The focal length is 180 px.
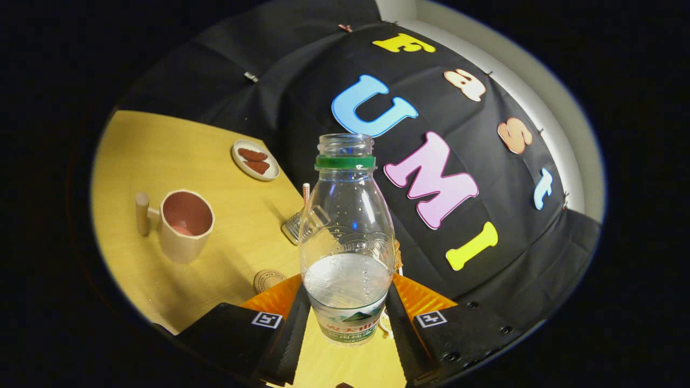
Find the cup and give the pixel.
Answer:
[186, 223]

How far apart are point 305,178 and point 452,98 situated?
804mm

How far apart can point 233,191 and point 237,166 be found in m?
0.14

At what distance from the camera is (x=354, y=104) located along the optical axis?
648mm

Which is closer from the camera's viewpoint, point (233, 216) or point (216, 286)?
point (216, 286)

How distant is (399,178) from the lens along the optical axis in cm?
65.5

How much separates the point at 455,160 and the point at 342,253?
2.326 ft

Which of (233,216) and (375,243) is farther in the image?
(233,216)

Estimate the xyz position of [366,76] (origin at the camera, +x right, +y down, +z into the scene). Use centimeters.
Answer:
(7.6, -66.0, 62.2)

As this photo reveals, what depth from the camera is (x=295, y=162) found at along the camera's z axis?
740mm

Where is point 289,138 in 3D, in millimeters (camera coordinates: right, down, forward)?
(-277, -331, 735)

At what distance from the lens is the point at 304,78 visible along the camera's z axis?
677 mm

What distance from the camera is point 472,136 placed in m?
0.59

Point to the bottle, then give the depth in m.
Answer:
(347,237), 0.092 m

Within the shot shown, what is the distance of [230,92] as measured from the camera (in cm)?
60.5

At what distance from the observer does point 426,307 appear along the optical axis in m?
0.08

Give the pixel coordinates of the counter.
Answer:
(161, 156)

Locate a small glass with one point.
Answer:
(294, 226)

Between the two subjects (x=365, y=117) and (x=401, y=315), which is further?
(x=365, y=117)

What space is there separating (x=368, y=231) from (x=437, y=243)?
0.70m

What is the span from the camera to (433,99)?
592 mm

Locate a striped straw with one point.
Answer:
(306, 193)

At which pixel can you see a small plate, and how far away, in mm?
(255, 160), 553 mm
